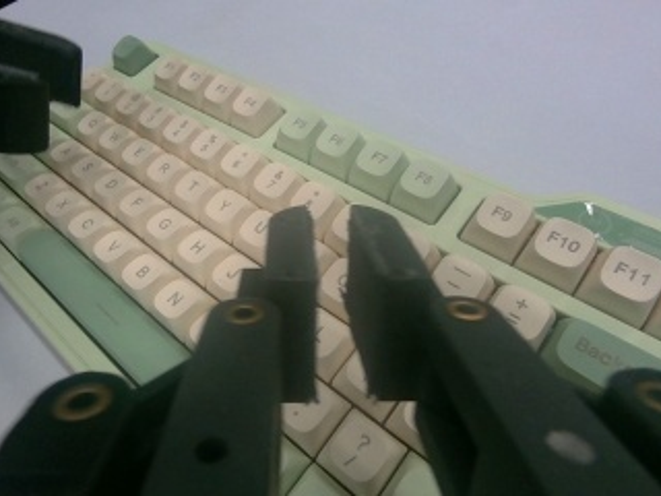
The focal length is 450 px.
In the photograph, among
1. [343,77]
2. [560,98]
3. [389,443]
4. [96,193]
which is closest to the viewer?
[389,443]

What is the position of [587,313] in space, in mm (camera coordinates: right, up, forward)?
(74, -19, 134)

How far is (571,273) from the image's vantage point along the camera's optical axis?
0.443ft

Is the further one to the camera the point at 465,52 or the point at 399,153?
the point at 465,52

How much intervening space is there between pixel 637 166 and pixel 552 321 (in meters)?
0.116

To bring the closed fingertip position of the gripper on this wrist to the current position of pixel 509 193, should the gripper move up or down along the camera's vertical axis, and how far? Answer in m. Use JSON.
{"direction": "up", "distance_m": 0.024}

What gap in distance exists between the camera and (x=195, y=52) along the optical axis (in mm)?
294

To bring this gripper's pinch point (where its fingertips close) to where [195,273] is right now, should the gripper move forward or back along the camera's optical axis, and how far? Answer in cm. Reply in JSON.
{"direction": "forward", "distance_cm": 4.3}

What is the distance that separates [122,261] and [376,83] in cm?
17.0

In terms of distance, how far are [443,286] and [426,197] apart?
33 mm

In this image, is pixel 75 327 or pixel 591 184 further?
pixel 591 184

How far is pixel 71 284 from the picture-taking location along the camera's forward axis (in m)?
0.158

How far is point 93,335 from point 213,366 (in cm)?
11.1

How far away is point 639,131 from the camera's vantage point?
215mm

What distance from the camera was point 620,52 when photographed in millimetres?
249

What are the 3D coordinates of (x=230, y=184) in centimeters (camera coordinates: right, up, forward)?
(-4.0, 2.5, 17.8)

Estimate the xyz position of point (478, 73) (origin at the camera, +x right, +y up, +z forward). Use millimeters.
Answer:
(80, 96, 251)

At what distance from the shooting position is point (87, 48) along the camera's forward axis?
31.1 cm

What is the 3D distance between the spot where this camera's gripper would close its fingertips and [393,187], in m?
0.062

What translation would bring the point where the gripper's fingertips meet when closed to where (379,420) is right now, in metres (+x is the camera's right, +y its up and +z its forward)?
(0.013, -0.041, 0.011)

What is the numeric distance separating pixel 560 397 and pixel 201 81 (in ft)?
0.651

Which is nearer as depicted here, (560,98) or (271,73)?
(560,98)

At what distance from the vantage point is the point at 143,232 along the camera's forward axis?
17.0cm

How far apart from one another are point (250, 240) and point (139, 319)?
0.151 feet

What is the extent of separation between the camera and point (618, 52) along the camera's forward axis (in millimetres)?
250

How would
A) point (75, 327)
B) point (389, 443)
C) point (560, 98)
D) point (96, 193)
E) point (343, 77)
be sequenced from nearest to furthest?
point (389, 443), point (75, 327), point (96, 193), point (560, 98), point (343, 77)

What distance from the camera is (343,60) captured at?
0.270 meters
